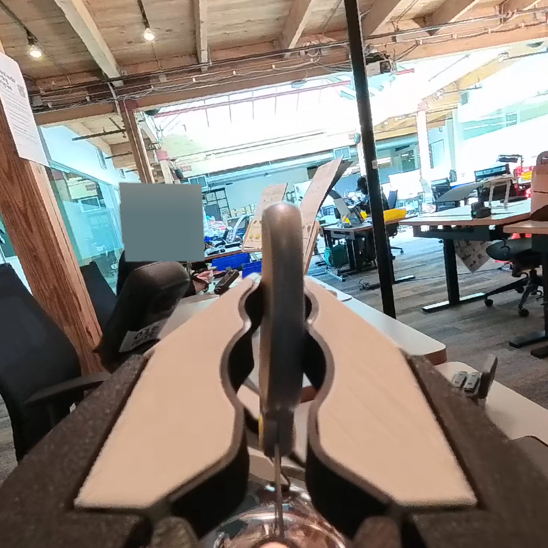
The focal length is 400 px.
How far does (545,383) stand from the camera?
1.865 meters

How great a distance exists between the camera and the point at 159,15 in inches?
197.03

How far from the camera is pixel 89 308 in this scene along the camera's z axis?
1.928m

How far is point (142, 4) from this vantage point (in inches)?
182.91

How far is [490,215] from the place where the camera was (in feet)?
7.690

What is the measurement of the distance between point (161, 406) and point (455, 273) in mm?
3518

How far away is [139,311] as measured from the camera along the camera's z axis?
0.284m

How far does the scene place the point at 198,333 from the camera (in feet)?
0.335

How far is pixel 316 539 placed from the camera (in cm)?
35.5

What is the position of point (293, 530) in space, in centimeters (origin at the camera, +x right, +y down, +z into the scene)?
(1.3, 17.2, 24.2)

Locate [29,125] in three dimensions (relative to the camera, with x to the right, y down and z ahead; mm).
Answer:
(-1062, -618, 1856)

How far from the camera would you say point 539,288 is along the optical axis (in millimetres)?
3067

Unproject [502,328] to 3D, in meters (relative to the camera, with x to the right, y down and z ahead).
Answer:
(1.569, 0.406, 2.637)
